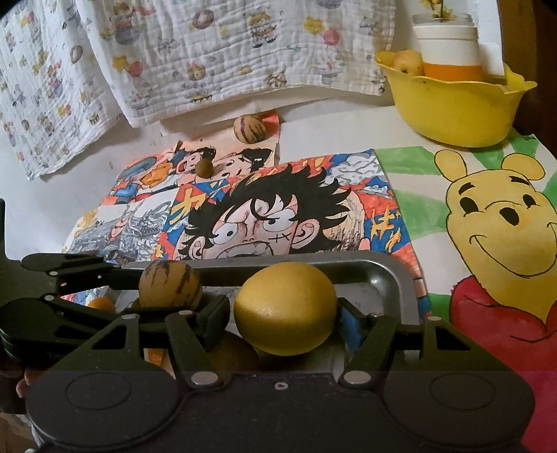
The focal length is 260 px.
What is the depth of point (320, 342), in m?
0.119
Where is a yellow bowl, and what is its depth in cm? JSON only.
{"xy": [457, 114], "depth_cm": 20.4}
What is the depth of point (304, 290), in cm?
11.7
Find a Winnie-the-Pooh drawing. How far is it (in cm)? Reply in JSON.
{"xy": [501, 224], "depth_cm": 17.3}
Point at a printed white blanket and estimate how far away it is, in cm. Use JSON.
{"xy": [208, 55], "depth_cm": 31.2}
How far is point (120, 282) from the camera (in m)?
0.190
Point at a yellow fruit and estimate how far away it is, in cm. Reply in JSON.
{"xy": [285, 308], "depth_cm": 11.3}
